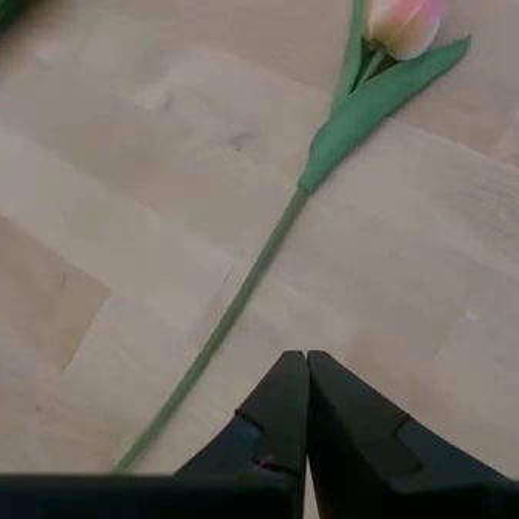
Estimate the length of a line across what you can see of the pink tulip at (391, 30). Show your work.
Actual size ≈ 3.2 cm
Opposite edges: (363, 30), (437, 30)
Size in the image = 437 - 363 = 74 px
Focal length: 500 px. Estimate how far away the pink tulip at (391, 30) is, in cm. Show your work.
Distance = focal length × actual size / size in the image = 500 × 3.2 / 74 = 21.6 cm
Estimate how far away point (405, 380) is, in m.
0.209
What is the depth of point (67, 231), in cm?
27.3
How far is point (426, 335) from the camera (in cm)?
21.1
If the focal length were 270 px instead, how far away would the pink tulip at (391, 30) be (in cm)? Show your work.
Distance = focal length × actual size / size in the image = 270 × 3.2 / 74 = 11.7 cm
